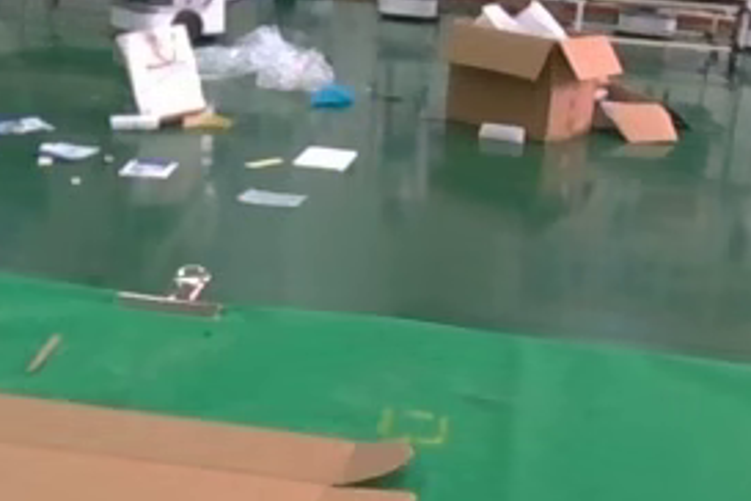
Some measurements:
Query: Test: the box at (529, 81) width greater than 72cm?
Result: No.
